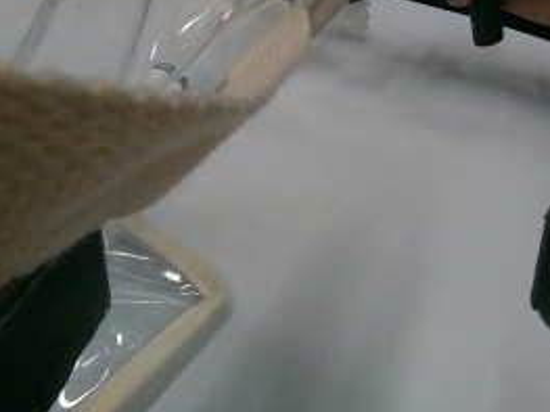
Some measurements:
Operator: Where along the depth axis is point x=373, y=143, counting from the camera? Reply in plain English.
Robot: About 28.8 centimeters from the camera.
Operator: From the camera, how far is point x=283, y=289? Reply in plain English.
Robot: Around 18.8 centimeters.
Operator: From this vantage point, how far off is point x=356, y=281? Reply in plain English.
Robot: Depth: 19.8 centimeters.
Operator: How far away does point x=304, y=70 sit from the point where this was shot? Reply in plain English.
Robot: Roughly 35.3 centimeters from the viewpoint.
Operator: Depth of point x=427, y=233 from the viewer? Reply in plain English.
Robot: I'd estimate 23.0 centimeters.
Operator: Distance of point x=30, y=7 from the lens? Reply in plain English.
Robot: Approximately 37.7 centimeters.
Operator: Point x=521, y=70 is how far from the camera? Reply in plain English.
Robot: Approximately 43.3 centimeters.
